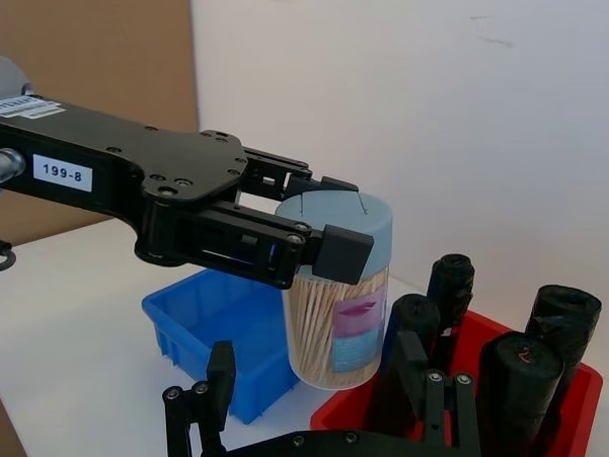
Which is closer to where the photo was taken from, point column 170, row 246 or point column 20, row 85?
point column 170, row 246
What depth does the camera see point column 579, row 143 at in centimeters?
41.6 cm
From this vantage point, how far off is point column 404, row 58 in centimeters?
51.6 cm
